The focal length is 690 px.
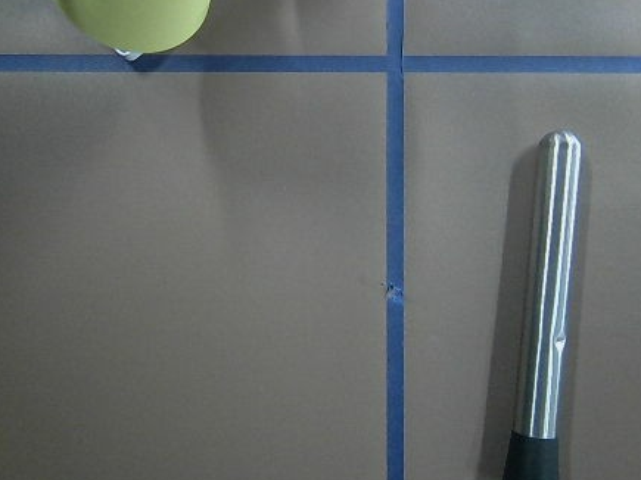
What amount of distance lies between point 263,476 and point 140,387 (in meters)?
0.087

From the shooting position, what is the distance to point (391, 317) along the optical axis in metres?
0.401

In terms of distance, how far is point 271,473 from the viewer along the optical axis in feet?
1.307

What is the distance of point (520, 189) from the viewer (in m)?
0.403

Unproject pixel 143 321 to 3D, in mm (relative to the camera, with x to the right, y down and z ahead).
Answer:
(-102, 47, 393)

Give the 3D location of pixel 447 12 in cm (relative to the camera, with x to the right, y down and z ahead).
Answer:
(7.3, -13.2, 39.9)

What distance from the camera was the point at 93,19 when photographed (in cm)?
28.6

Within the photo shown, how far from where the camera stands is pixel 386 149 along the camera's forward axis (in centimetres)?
39.9

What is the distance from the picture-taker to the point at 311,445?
0.399m

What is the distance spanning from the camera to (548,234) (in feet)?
1.282

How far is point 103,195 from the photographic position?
1.280 ft

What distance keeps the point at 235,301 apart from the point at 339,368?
7.2cm

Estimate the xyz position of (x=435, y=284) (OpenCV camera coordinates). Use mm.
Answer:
(67, 26, 402)

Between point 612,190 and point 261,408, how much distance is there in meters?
0.241

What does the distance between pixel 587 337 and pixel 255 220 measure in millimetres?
206

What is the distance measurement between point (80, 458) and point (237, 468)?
0.091m

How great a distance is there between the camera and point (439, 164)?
0.400 metres

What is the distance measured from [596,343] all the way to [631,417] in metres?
0.048
